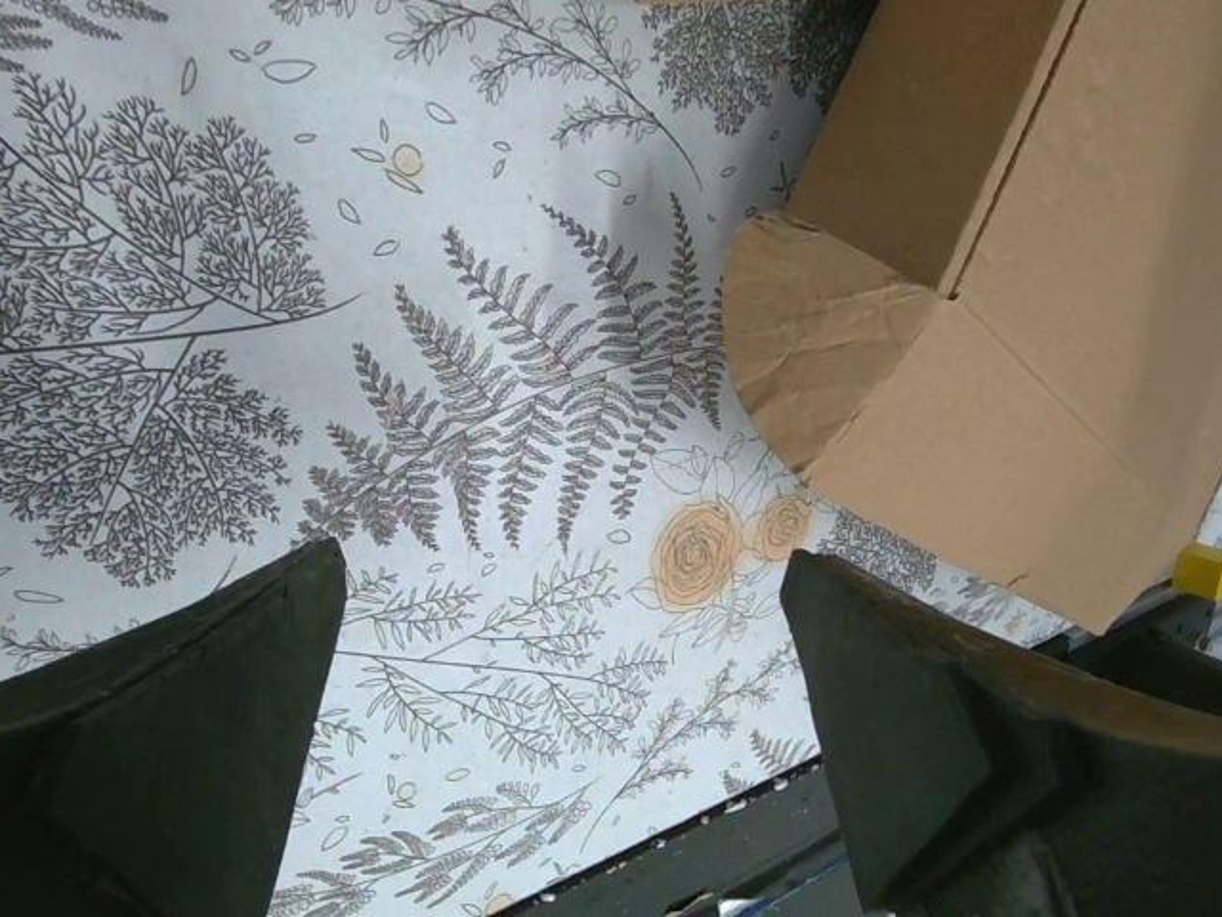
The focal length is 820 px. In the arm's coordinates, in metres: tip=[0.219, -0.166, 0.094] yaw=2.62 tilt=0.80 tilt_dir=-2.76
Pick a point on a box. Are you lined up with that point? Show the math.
Box: at (1016, 291)
Where the gripper would land if it went straight down: (399, 464)
Gap right in the picture ≈ 0.146 m
Gap up in the picture ≈ 0.046 m
Picture right, in the arm's axes = (cos(yaw), sin(yaw)) = (cos(2.62), sin(2.62)) = (-0.867, 0.498)
Picture up, in the arm's axes = (-sin(yaw), cos(yaw)) = (-0.498, -0.867)
Move = gap right × picture right + gap up × picture up = 0.146 × (-0.867, 0.498) + 0.046 × (-0.498, -0.867) = (-0.149, 0.033) m
Target = tip + move = (0.219, -0.166) + (-0.149, 0.033) = (0.070, -0.133) m
Distance to move = √((-0.149)² + 0.033²) = 0.153 m
Lined up (within 0.02 m)? 0.153 ≥ 0.02, so no
